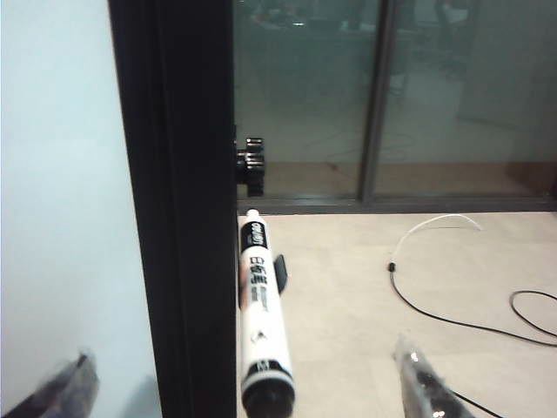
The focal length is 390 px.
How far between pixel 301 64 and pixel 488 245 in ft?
3.914

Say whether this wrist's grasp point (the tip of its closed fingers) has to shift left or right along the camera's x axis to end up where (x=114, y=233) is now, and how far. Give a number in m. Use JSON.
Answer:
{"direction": "left", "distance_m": 0.055}

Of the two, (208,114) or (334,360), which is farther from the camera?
(334,360)

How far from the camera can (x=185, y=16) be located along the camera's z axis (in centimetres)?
10.7

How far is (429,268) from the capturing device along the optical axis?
165.1 centimetres

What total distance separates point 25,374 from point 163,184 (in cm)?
11.8

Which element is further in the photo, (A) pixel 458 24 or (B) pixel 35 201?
(A) pixel 458 24

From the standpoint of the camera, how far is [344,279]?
1.546 metres

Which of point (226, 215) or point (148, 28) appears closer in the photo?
point (148, 28)

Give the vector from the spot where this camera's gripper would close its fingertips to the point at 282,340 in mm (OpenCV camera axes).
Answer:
(9, 6, 31)

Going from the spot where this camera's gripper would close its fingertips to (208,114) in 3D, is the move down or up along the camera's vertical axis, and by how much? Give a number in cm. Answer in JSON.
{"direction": "up", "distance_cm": 6.5}

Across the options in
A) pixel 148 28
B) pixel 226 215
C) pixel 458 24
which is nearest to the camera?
pixel 148 28

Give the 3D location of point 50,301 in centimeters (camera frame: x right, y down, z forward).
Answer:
(-9.4, 3.8, 16.0)

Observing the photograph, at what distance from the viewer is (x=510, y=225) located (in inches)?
80.93

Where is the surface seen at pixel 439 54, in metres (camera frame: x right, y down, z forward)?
(0.676, -0.666, 1.730)

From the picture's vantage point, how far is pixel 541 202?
85.67 inches

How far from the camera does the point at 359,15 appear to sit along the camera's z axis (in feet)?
5.304

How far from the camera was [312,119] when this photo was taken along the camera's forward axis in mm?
1794

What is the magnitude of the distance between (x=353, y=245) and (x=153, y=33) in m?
1.715

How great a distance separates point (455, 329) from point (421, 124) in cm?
96.9

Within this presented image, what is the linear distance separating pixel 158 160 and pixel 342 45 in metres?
1.693

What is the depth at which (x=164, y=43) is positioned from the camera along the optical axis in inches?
4.30

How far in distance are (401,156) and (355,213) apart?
1.194ft

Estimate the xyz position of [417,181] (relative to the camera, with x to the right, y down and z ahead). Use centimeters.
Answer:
(68.0, -13.3, 201.5)

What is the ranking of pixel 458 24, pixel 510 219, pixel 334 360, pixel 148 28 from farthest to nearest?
pixel 510 219
pixel 458 24
pixel 334 360
pixel 148 28

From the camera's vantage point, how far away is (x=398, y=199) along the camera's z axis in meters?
2.040

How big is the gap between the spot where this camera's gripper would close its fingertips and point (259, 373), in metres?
0.020
